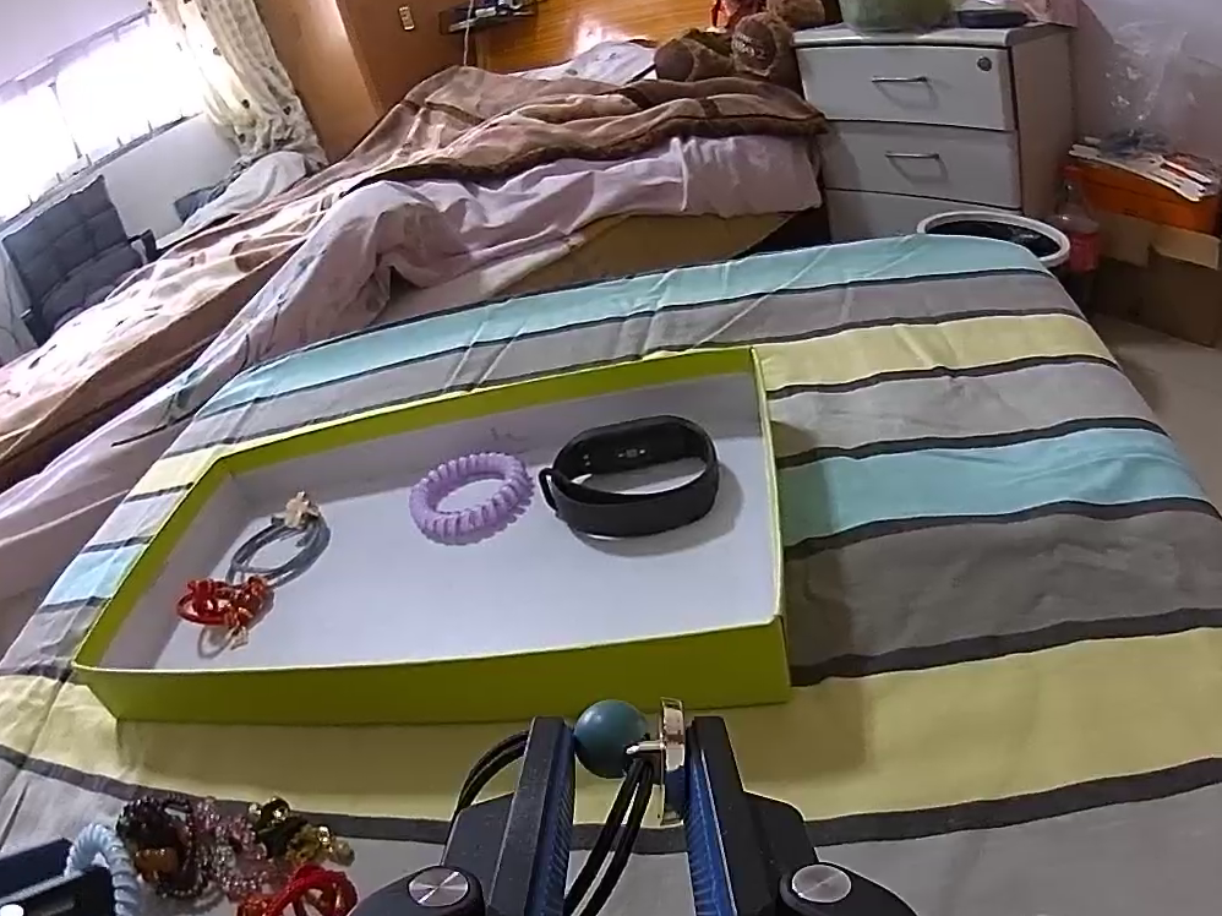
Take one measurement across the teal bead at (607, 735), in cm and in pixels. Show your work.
True span ≈ 1.3 cm
Edge pixels: (587, 768), (628, 704)
Apparent span = √((628 - 587)² + (768 - 704)²) = 76 px
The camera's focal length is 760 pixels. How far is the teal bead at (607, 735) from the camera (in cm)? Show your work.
Depth = focal length · true span / apparent span = 760 · 1.3 / 76 = 13.0 cm
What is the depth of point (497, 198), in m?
0.984
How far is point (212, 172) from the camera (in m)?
2.389
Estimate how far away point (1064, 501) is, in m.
0.226
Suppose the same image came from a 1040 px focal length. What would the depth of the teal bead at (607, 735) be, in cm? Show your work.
Depth = focal length · true span / apparent span = 1040 · 1.3 / 76 = 17.8 cm
